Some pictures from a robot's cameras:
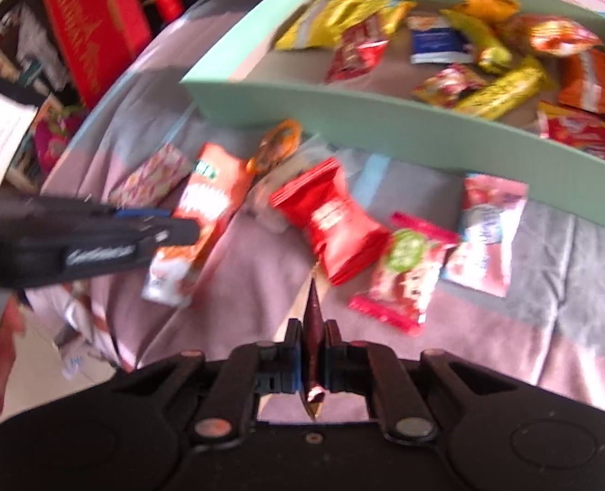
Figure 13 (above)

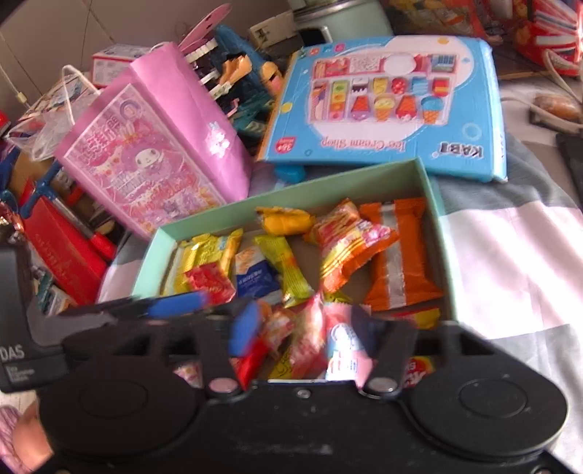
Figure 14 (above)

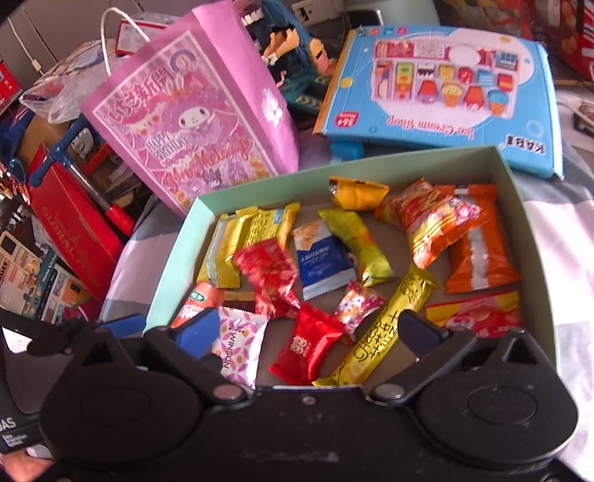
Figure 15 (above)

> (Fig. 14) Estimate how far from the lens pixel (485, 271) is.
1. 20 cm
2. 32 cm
1
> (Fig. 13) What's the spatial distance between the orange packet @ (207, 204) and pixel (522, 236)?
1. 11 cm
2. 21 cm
2
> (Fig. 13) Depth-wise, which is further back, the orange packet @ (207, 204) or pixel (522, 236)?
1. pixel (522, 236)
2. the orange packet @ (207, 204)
2
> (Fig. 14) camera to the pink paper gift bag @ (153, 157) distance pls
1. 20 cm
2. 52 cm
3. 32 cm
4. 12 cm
3
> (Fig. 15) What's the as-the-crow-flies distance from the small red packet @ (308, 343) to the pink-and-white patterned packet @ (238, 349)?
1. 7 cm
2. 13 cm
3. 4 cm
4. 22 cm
1
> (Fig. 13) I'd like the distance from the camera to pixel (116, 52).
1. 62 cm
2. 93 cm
1
